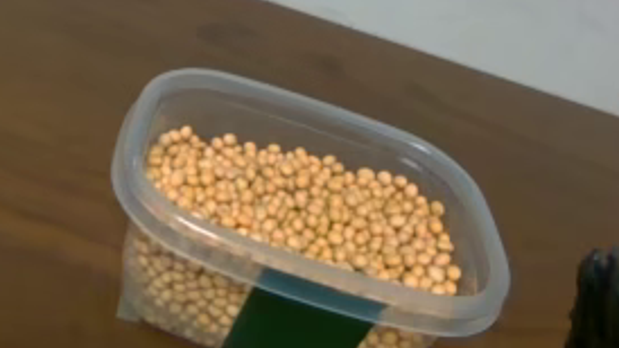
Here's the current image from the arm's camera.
### What is the depth value of point (1,157)? A rough figure will do.
Somewhere near 14 inches.

### From where this photo was taken, how far away is point (39,37)? A rough figure will do.
Close to 17 inches.

### Camera distance of point (62,317)? A rough figure will do.
Its depth is about 11 inches.

### What's the depth to point (593,19)? A rough figure will do.
Somewhere near 25 inches.

### Let me know the depth of point (364,209). A rough figure will do.
It's 13 inches away.

### I want to know how far point (371,240) is from the camera. A rough figure will do.
It's 12 inches away.

